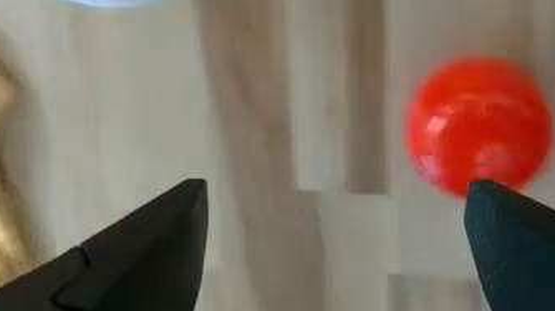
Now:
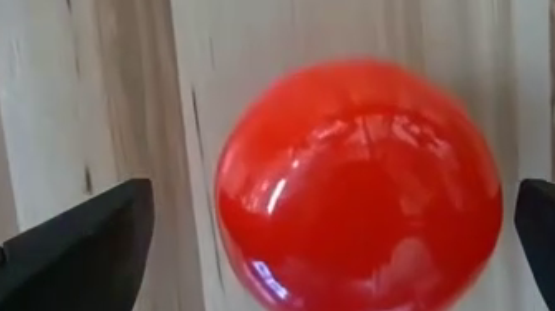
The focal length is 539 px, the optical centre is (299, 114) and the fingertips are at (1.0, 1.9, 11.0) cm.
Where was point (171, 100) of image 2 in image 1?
[381, 66]
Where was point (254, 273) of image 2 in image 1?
[420, 163]
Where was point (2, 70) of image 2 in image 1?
[293, 49]
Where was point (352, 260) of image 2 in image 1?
[475, 157]
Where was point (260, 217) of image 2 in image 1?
[425, 137]
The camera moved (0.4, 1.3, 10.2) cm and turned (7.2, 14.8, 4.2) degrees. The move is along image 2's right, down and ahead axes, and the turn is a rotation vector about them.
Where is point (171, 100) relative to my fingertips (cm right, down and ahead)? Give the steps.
Match in image 1: (381, 66)
Lens distortion: small
With the camera's turn undone = (381, 66) rotated by (-7.2, -14.8, -4.2) degrees = (240, 134)
Shift in x = 240 - 171 = 69 px
Pixels from centre = 240 - 299 = -59 px
Depth = (focal length * move right - pixels from centre * move ahead) / shift = (539 * 0.4 - (-59) * 10.2) / 69 = (215.6 - (-601.8)) / 69 = 817.4 / 69 = 11.8 cm
Right of the camera = (x - centre x) * depth / focal length = (171 - 299) * 11.8 / 539 = -2.8 cm
Down from the camera = (y - centre y) * depth / focal length = (100 - 114) * 11.8 / 539 = -0.3 cm
From the fingertips = (right, down, depth) - fingertips = (-2.8, -0.3, 11.8) - (1.0, 1.9, 11.0) = (-3.8, -2.2, 0.8) cm
Between the fingers? no
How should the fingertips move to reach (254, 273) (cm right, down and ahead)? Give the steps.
Match in image 1: (420, 163)
Lens distortion: small
With the camera's turn undone = (420, 163) rotated by (-7.2, -14.8, -4.2) degrees = (285, 227)
Shift in y = 227 - 273 = -46 px
Pixels from centre = 227 - 114 = 113 px
Depth = (focal length * move down - pixels from centre * move ahead) / shift = (539 * 1.3 - 113 * 10.2) / (-46) = (700.7 - 1152.6) / (-46) = -451.9 / (-46) = 9.8 cm
Right of the camera = (x - centre x) * depth / focal length = (254 - 299) * 9.8 / 539 = -0.8 cm
Down from the camera = (y - centre y) * depth / focal length = (273 - 114) * 9.8 / 539 = 2.9 cm
From the fingertips = (right, down, depth) - fingertips = (-0.8, 2.9, 9.8) - (1.0, 1.9, 11.0) = (-1.8, 1.0, -1.2) cm
Between the fingers? yes
